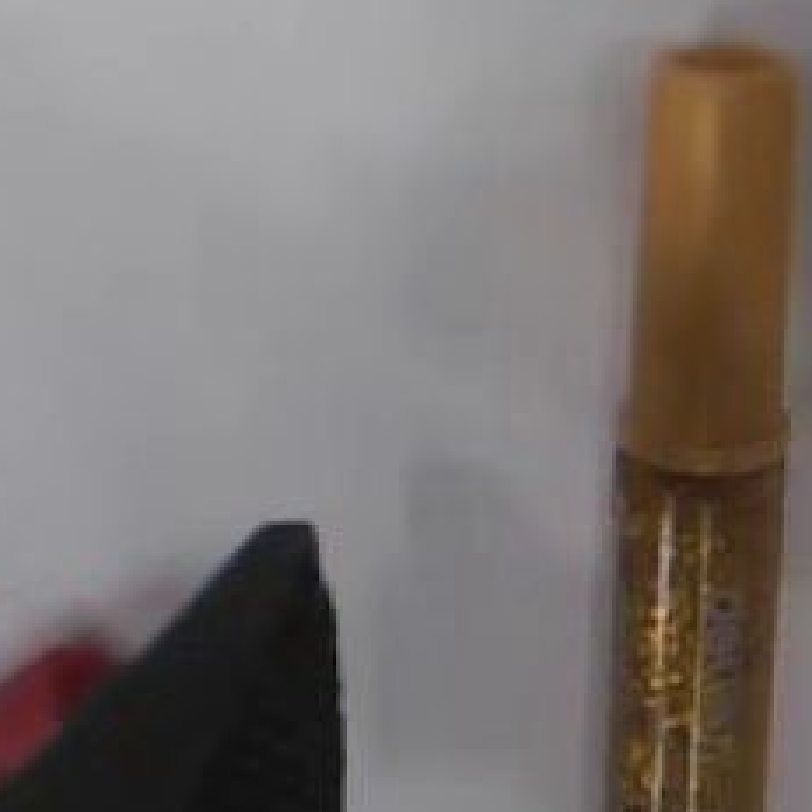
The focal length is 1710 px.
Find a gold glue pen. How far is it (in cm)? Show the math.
Location: (694, 624)
Endpoints: (615, 576), (780, 585)
Span in pixels = sqrt((780 - 615)^2 + (585 - 576)^2) = 165 px
Actual span ≈ 1.3 cm
Depth = focal length * actual span / span in pixels = 1710 * 1.3 / 165 = 13.5 cm
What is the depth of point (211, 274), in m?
0.143
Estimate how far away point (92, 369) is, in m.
0.145
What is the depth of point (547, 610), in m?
0.152
